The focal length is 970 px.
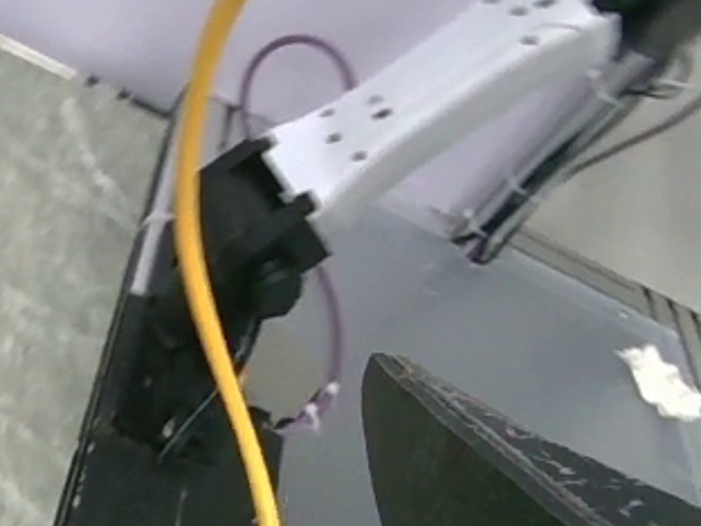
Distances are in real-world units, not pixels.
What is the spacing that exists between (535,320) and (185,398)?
41.7cm

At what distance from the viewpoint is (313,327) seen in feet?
2.420

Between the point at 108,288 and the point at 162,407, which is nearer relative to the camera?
the point at 162,407

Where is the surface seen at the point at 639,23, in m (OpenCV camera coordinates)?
(0.147, -0.127, 0.558)

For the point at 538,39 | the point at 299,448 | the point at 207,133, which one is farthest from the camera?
the point at 207,133

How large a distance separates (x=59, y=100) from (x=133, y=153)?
0.249 ft

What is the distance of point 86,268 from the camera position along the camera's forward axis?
0.650 meters

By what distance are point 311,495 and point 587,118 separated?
0.406 m

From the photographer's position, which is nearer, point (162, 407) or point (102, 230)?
point (162, 407)

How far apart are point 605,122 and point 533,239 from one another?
0.637ft

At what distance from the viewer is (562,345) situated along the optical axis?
915 mm

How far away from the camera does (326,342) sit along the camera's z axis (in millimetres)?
732

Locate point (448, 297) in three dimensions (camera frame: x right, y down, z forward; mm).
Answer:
(77, 29, 863)

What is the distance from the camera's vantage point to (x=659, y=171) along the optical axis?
1121mm

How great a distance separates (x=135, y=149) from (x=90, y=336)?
0.684 ft

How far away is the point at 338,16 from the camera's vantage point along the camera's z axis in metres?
0.818

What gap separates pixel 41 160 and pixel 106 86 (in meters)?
0.134

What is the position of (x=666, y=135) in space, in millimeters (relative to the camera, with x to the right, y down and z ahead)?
(311, -130, 1089)

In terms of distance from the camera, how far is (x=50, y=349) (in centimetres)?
58.4

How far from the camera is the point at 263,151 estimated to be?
1.843 feet

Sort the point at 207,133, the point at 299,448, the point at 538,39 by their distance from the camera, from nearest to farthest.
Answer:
the point at 538,39, the point at 299,448, the point at 207,133

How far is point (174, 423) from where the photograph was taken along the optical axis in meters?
0.577
